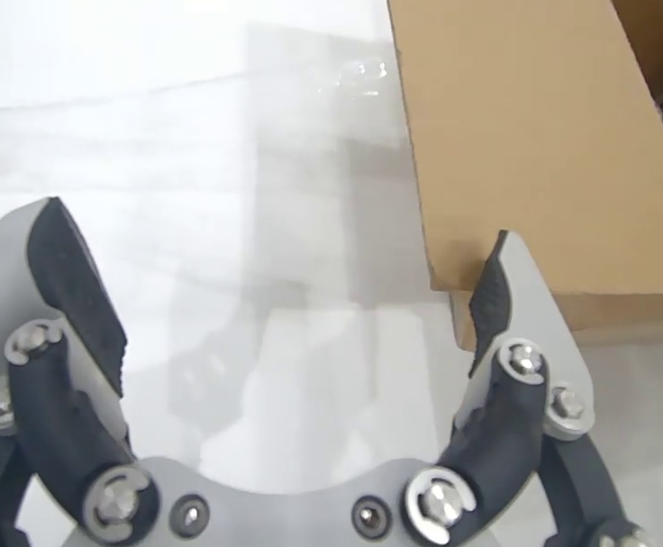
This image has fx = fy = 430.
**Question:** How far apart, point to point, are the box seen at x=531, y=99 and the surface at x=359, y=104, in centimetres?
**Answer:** 18.9 centimetres

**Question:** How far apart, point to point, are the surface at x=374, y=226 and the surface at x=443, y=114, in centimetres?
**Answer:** 16.3 centimetres

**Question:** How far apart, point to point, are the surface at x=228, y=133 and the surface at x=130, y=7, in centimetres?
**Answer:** 12.4 centimetres

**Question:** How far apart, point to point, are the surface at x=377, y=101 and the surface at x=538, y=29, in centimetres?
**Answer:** 17.4 centimetres

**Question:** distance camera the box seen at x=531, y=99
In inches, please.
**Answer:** 6.3 inches

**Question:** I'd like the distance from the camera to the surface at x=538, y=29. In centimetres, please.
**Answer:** 17.3 centimetres

